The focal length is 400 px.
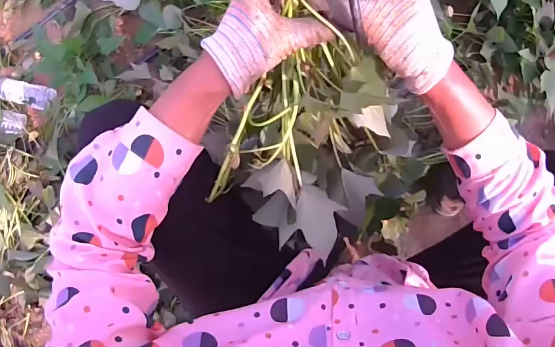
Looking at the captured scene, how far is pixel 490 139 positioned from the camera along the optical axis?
320mm

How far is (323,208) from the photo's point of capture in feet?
1.313

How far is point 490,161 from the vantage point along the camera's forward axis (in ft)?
1.067

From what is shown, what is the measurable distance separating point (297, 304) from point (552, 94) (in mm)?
800

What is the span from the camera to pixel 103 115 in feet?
1.297

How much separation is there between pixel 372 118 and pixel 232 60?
0.147 meters

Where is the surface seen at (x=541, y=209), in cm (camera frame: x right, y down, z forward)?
(25.2, 4.1, 31.6)

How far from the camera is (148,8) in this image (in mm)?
767

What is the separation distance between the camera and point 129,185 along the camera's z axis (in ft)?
1.089

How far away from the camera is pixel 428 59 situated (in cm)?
29.7

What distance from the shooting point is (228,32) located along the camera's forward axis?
12.50 inches

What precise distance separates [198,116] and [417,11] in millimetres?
207

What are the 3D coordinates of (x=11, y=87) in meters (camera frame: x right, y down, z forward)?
(-0.732, -0.219, 0.896)

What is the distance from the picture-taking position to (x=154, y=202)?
35.3 cm

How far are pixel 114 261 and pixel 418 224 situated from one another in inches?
27.28

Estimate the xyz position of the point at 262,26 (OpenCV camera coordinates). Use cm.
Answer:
(-1.2, -12.1, 31.2)
